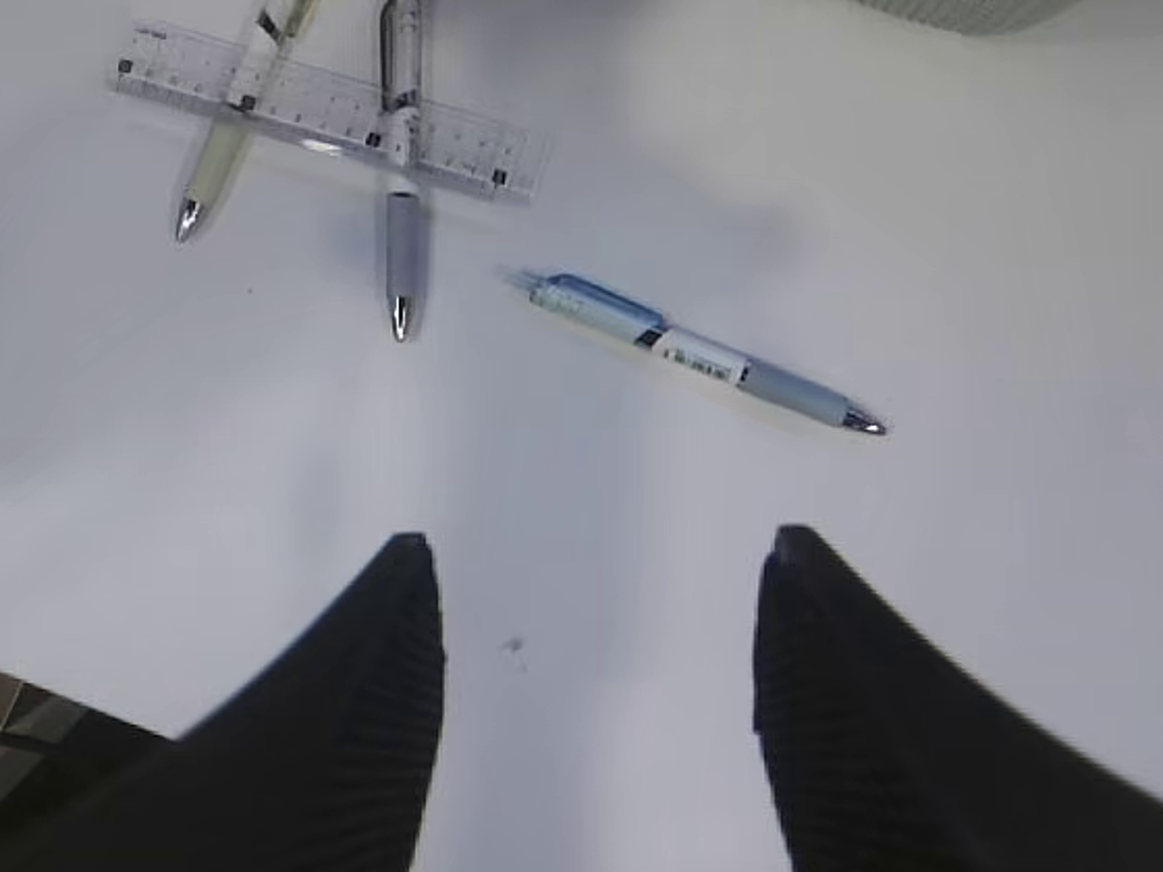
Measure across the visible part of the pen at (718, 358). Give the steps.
Actual size: about 14.8 cm
Edge pixels: (513, 272), (885, 428)
Size in pixels = sqrt((885 - 513)^2 + (428 - 272)^2) = 403 px
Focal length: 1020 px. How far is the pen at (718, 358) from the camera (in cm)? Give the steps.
Distance from the camera = focal length * actual size / size in pixels = 1020 * 14.8 / 403 = 37.5 cm
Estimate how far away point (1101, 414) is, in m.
0.372
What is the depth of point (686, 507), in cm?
37.1
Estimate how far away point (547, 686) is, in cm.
36.4
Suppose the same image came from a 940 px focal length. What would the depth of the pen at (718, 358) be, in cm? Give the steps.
Distance from the camera = focal length * actual size / size in pixels = 940 * 14.8 / 403 = 34.5 cm
